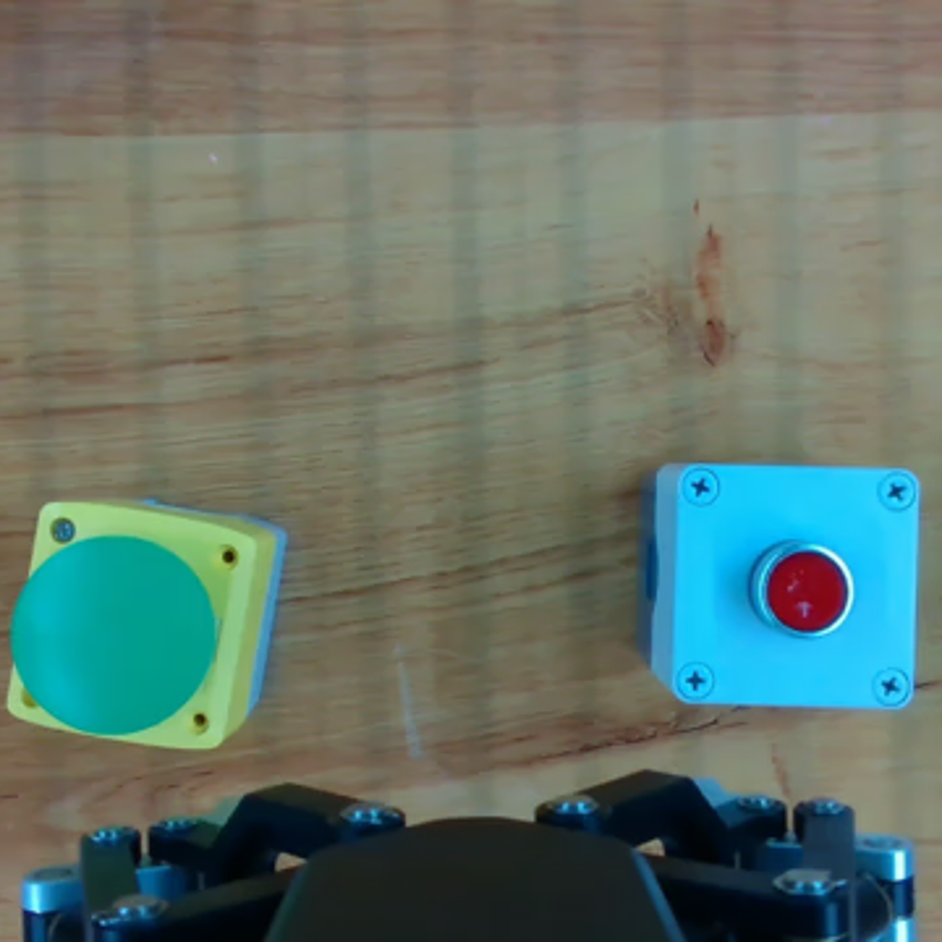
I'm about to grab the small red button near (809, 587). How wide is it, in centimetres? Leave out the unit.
2.5

